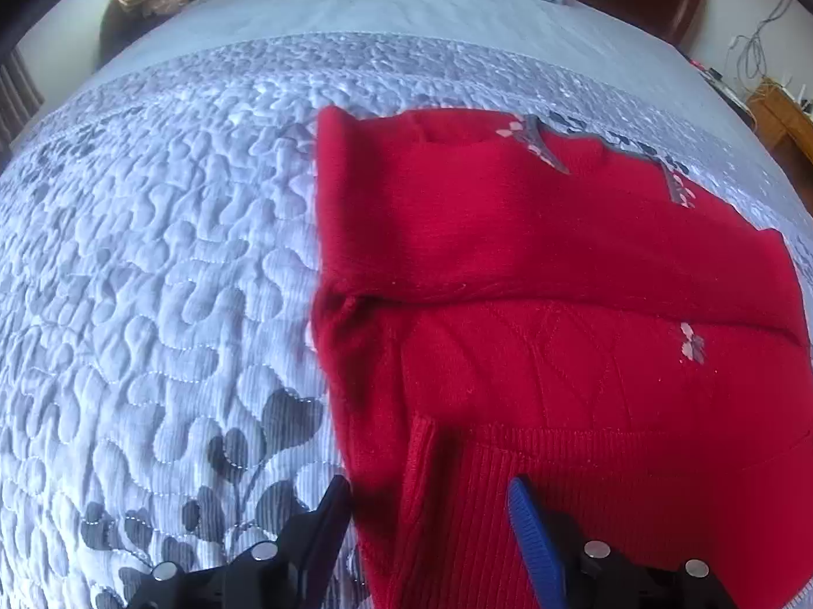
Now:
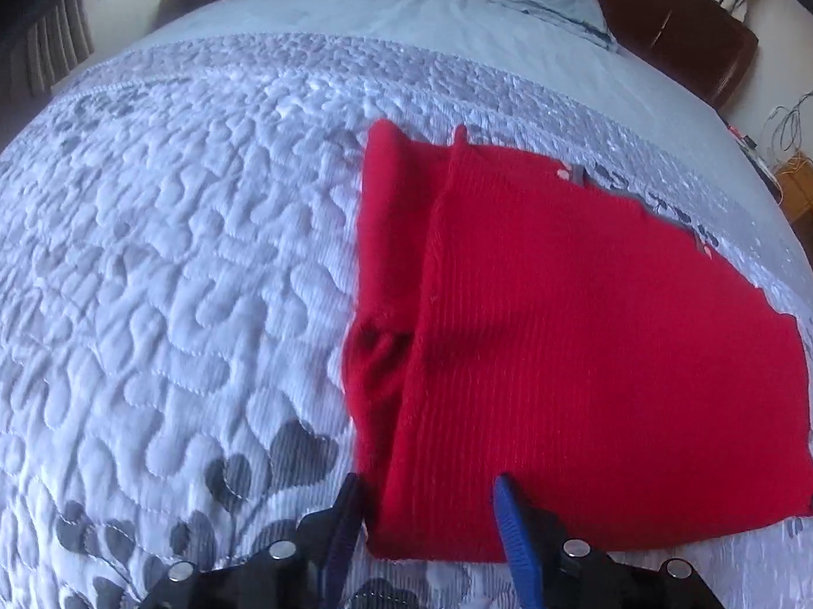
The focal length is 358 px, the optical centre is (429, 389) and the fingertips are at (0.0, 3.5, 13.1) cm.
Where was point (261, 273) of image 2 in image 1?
[235, 267]
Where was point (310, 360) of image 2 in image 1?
[289, 334]
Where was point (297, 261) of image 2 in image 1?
[266, 250]
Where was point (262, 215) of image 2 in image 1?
[229, 216]
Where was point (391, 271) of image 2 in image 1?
[350, 240]
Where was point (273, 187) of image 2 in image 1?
[236, 189]
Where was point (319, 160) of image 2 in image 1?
[275, 156]
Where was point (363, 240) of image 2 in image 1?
[322, 218]
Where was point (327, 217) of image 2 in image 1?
[288, 206]
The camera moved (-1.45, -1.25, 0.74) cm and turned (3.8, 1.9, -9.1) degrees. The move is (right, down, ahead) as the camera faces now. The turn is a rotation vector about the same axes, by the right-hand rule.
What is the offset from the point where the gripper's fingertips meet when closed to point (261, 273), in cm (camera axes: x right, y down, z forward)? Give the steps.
Same point in image 1: (235, 267)
Lens distortion: too large to triangulate
Depth by eye ≈ 14.5 cm
Right of the camera ≈ -7.7 cm
Down from the camera ≈ -5.3 cm
From the fingertips = (right, down, depth) - fingertips = (-7.7, -5.3, 14.5) - (0.0, 3.5, 13.1) = (-7.7, -8.8, 1.4) cm
Between the fingers? no
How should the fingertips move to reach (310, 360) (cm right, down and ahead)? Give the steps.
Same point in image 1: (289, 334)
Lens distortion: too large to triangulate
Depth by eye ≈ 13.8 cm
Right of the camera ≈ -4.8 cm
Down from the camera ≈ -1.2 cm
From the fingertips = (right, down, depth) - fingertips = (-4.8, -1.2, 13.8) - (0.0, 3.5, 13.1) = (-4.8, -4.7, 0.7) cm
Between the fingers? no
